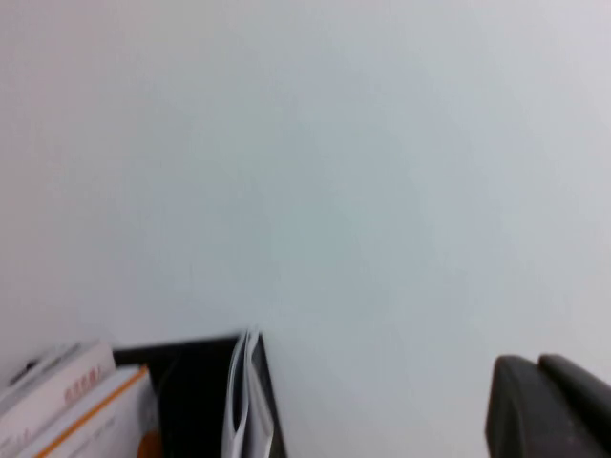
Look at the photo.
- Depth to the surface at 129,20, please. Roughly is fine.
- 0.52 metres
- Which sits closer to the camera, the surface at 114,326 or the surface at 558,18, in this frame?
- the surface at 558,18
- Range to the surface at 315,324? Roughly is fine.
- 0.57 metres
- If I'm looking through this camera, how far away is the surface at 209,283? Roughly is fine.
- 0.57 metres
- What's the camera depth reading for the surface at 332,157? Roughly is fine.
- 0.53 metres
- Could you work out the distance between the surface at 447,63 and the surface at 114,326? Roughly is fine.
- 0.41 metres
